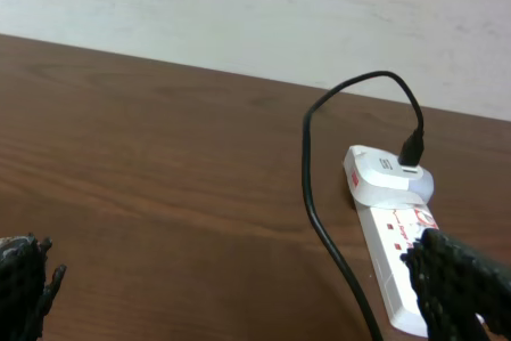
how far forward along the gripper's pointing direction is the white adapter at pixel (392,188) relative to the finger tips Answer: 0.206 m
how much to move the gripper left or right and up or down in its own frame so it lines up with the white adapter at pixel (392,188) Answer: right: 0.150 m, then down: 0.108 m
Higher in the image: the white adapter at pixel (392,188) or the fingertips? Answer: the white adapter at pixel (392,188)
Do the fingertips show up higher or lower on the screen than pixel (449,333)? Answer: higher
